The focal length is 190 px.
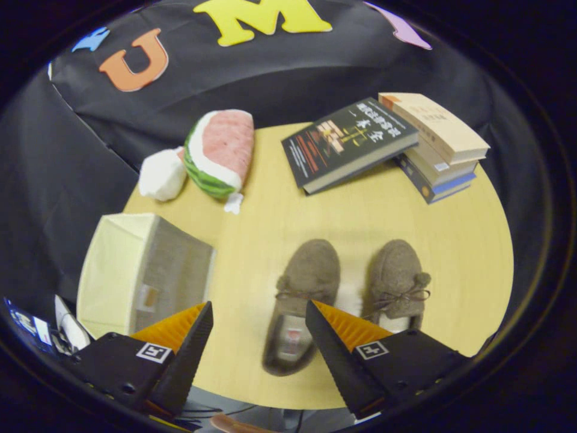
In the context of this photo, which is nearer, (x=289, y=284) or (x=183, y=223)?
(x=289, y=284)

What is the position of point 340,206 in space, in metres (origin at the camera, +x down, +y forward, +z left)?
(-0.022, 0.360, -0.099)

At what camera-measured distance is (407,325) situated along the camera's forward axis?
204 millimetres

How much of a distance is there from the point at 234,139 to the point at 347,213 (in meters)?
0.296

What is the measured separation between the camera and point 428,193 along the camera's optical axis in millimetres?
305

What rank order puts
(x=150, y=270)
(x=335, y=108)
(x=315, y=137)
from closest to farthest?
(x=150, y=270)
(x=315, y=137)
(x=335, y=108)

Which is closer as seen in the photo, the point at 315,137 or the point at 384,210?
the point at 384,210

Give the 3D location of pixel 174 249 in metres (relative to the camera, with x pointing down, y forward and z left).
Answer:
(0.058, 0.250, 0.170)

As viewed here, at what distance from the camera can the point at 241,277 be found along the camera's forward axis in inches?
12.49

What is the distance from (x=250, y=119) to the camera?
0.477 metres

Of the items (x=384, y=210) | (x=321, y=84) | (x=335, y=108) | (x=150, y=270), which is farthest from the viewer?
(x=335, y=108)

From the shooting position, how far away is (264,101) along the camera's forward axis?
530 millimetres

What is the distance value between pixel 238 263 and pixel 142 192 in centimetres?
35.5

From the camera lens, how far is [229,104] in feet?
1.757

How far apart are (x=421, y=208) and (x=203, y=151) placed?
0.456 metres

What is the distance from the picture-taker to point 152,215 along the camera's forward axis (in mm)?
217

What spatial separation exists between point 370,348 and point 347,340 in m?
0.019

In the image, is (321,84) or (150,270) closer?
(150,270)

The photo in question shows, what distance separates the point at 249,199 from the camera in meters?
0.414

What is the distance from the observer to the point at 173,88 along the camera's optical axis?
0.435m

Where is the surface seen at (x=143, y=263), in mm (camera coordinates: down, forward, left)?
(68, 188, 180)

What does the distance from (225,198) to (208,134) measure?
0.175 meters

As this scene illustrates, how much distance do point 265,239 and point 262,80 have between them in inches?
21.44
